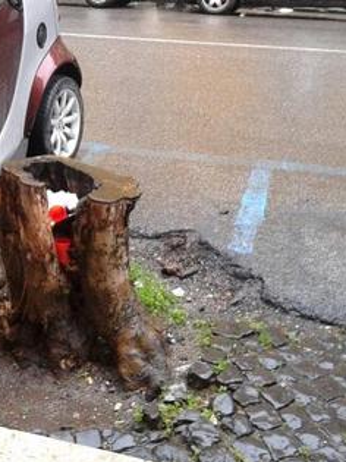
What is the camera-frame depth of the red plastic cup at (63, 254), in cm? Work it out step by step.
Opposite edges: (64, 237), (64, 267)
Physical size parallel to the image plane: about 12.9 cm
Size in the image = 267 - 237 = 30 px
Focal length: about 770 px
Distance = focal length * physical size / size in the image = 770 * 12.9 / 30 = 331.1 cm
